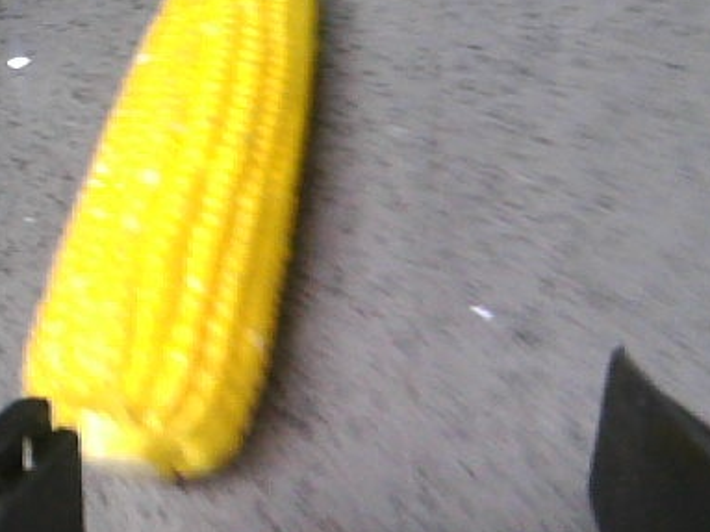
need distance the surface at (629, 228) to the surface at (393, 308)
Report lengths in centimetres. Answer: Looks like 6.8 cm.
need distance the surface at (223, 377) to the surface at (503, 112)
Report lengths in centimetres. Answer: Looks like 12.7 cm.
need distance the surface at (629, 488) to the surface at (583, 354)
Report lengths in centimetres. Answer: Looks like 13.1 cm.
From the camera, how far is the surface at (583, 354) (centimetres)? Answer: Estimated at 23.4 cm.
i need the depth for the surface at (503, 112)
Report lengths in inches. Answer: Looks like 10.7 in.
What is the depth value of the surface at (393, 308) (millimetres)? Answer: Close to 240 mm.
